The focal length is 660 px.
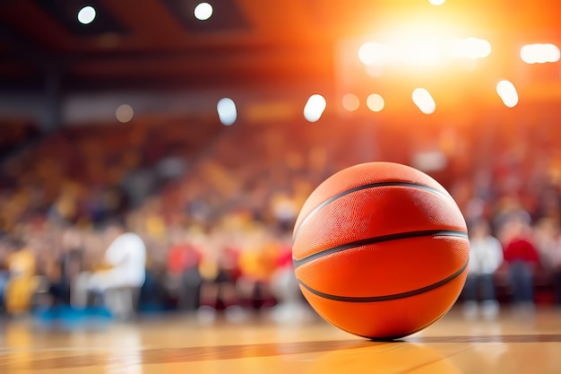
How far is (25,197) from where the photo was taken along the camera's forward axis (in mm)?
10398

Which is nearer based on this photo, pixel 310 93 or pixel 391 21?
pixel 391 21

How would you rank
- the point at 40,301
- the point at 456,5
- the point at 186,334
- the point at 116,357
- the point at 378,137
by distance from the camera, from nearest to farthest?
1. the point at 116,357
2. the point at 186,334
3. the point at 40,301
4. the point at 456,5
5. the point at 378,137

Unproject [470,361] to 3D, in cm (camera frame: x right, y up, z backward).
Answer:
(43, -39, -147)

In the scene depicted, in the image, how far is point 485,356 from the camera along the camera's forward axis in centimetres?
158

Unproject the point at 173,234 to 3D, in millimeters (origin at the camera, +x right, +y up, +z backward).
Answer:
(-1400, -621, -8602)

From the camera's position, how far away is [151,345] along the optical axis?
8.13 feet

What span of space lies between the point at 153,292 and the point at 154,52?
5438mm

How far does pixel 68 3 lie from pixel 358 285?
341 inches

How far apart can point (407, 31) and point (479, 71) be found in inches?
60.7

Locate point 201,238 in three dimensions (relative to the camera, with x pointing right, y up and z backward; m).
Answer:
(-0.98, -0.63, -8.12)

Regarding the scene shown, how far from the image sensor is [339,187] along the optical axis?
1.98 m

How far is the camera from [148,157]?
11.5 meters

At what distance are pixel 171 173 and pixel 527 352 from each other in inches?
388

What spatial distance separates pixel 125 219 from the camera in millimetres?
9766

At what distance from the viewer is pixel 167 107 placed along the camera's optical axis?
1318cm

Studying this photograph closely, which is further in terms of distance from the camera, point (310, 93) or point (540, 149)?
point (310, 93)

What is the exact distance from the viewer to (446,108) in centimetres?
1114

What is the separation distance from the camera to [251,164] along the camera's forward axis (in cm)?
1109

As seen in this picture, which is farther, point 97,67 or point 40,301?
point 97,67

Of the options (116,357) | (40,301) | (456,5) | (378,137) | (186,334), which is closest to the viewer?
(116,357)

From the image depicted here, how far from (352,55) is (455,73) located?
176cm

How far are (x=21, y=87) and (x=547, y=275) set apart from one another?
10.5 m
